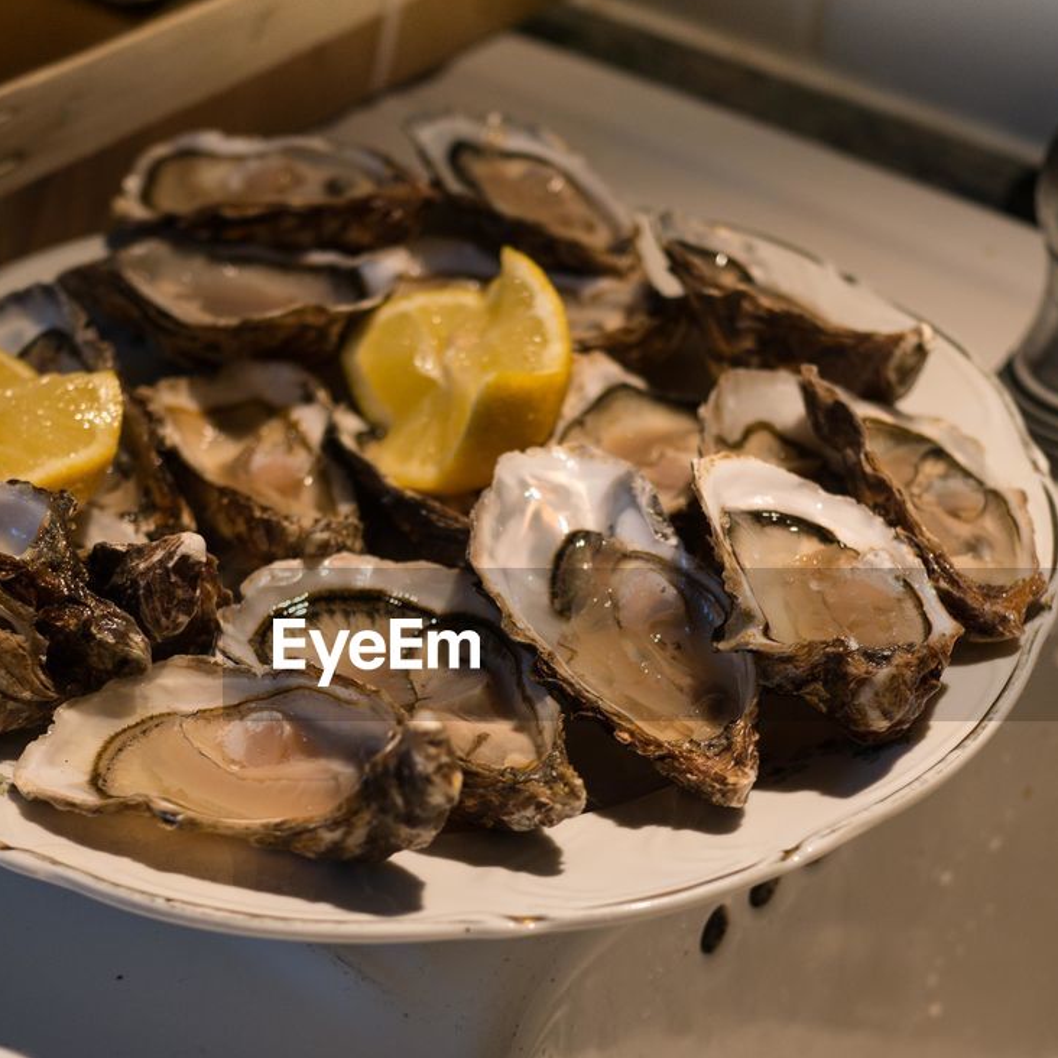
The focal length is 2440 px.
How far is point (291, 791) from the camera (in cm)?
50.0
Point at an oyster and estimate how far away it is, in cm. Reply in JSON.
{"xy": [249, 760], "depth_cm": 50.7}
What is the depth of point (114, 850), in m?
0.493
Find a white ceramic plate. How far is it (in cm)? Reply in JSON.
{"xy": [458, 866], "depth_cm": 49.9}
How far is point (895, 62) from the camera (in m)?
0.837
